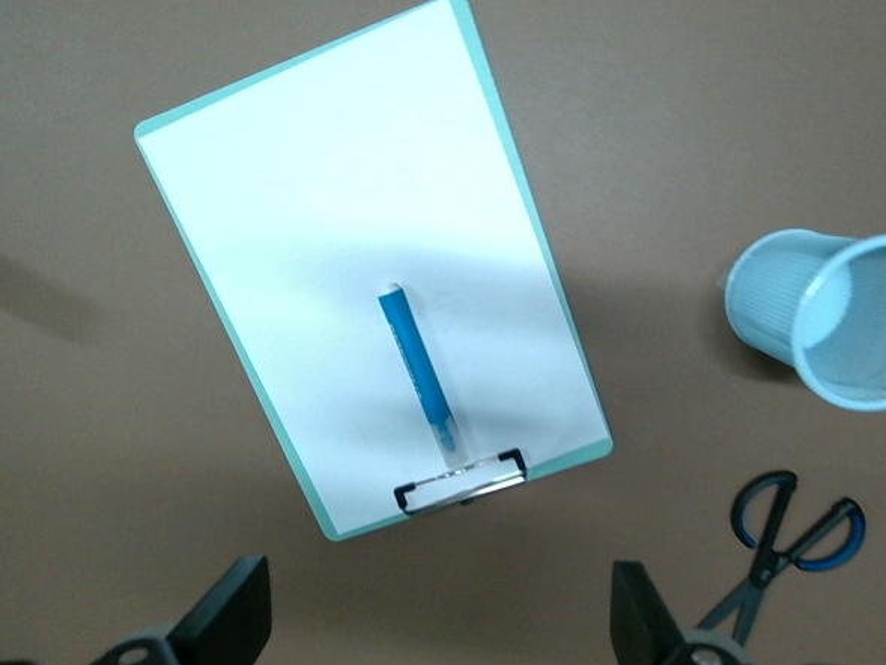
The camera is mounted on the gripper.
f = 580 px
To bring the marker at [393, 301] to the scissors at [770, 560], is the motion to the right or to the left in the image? right
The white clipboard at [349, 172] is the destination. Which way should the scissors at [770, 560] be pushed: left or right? left
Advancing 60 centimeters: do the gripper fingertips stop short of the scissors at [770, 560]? no
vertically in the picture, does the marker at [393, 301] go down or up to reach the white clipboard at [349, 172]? up
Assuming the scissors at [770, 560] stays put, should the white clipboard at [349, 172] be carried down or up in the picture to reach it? down
